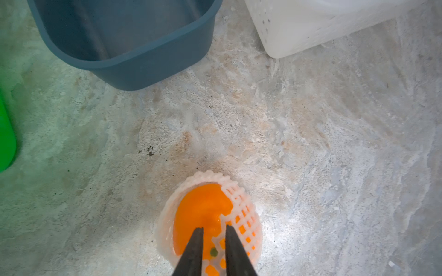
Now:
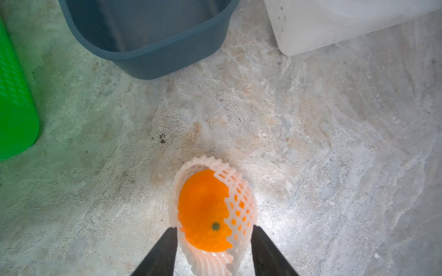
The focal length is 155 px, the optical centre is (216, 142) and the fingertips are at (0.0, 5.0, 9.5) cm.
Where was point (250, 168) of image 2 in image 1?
[246, 176]
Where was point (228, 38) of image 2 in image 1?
[214, 45]
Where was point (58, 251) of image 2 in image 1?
out of view
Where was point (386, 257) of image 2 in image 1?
[401, 265]
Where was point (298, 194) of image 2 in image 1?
[300, 200]
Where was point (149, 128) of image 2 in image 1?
[135, 141]
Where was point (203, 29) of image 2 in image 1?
[185, 33]
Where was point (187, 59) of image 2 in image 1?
[172, 67]
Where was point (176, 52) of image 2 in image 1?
[159, 59]
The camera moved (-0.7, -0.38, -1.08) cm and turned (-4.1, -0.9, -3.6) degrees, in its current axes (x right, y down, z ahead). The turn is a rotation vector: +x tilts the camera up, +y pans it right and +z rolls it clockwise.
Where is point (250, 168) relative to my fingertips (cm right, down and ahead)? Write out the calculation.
Same point in image 1: (246, 176)
Lens distortion: small
Corrected for the turn = (246, 176) rotated by (4.1, 0.9, 3.6) degrees = (246, 166)
Disparity in x = 246 − 250 = -4 px, too small to triangulate
Depth ≈ 18.9 cm
Right of the camera ≈ 4.2 cm
Down from the camera ≈ 2.9 cm
Offset = (right, down, depth) − fingertips = (4.2, 2.9, 18.9) − (0.0, 5.0, 9.5) = (4.2, -2.1, 9.4) cm
Between the fingers? no
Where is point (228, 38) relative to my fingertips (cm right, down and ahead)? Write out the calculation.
Same point in image 1: (214, 45)
Lens distortion: small
Corrected for the turn = (214, 45) rotated by (4.1, 0.9, 3.6) degrees = (223, 29)
Disparity in y = 29 − 38 = -9 px, too small to triangulate
Depth ≈ 19.3 cm
Right of the camera ≈ 1.6 cm
Down from the camera ≈ -12.2 cm
Offset = (right, down, depth) − fingertips = (1.6, -12.2, 19.3) − (0.0, 5.0, 9.5) = (1.6, -17.2, 9.8) cm
Between the fingers? no
